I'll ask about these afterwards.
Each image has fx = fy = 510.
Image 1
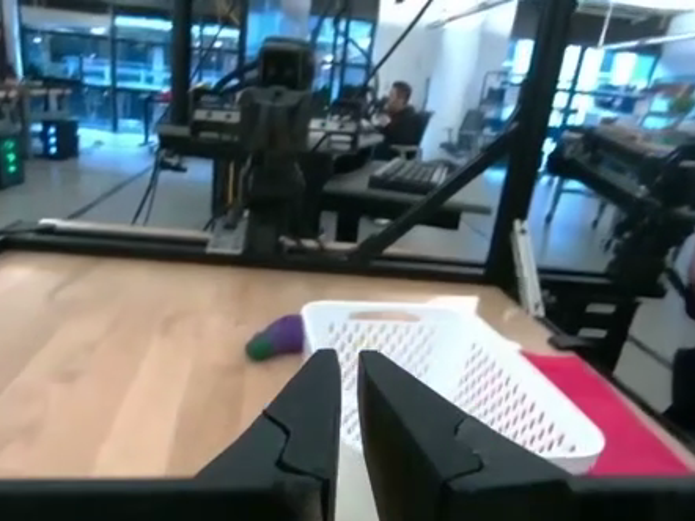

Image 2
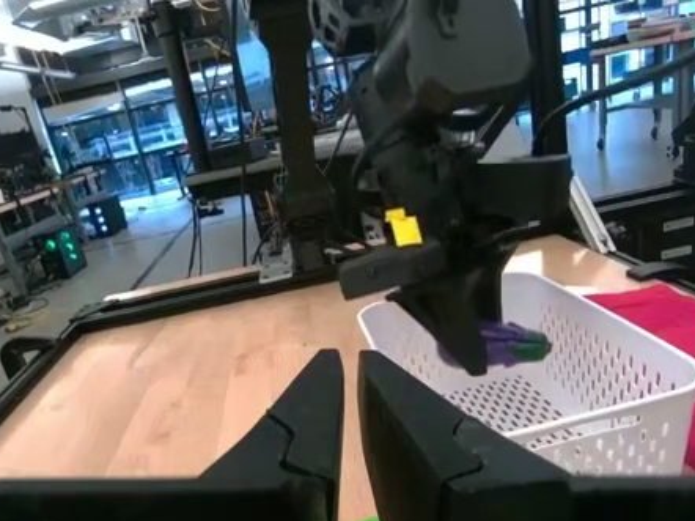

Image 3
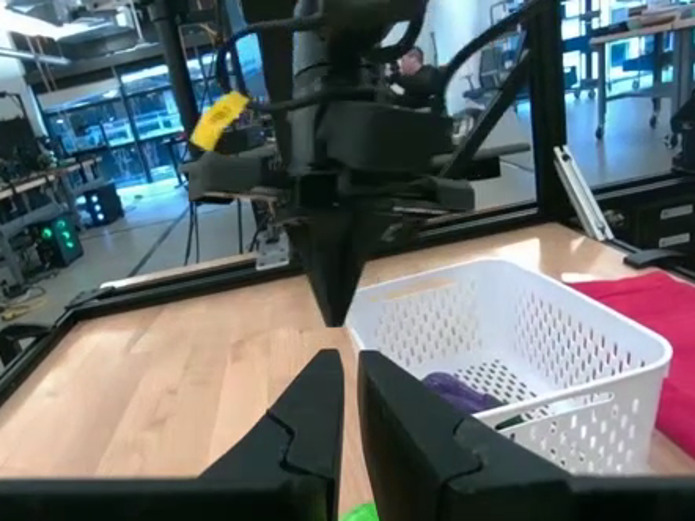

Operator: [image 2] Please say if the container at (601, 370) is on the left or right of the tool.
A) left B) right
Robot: B
